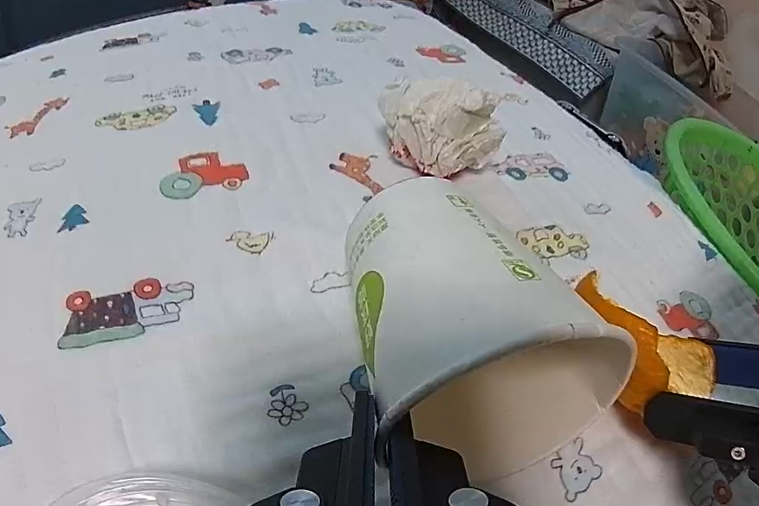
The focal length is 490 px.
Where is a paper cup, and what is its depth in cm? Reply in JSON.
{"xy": [421, 264], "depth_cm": 13.0}
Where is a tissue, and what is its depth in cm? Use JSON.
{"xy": [443, 127], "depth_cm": 22.9}
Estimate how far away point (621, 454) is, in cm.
16.4
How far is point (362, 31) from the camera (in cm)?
39.2
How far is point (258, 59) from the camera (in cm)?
32.8
